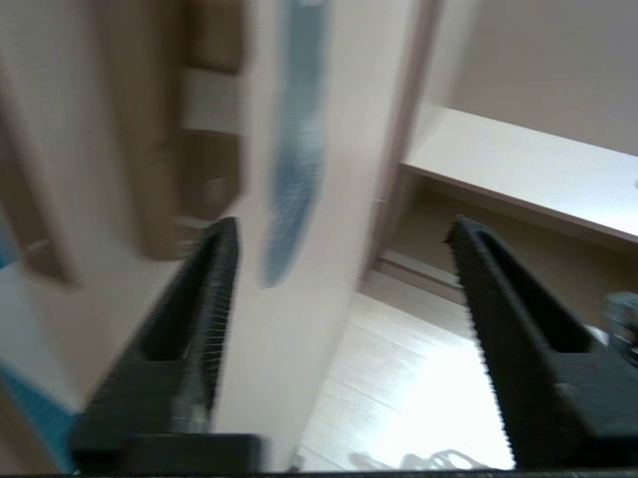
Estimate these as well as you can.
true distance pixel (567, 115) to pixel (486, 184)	0.47 m.
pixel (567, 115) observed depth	1.33 m.
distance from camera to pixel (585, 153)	1.29 m.
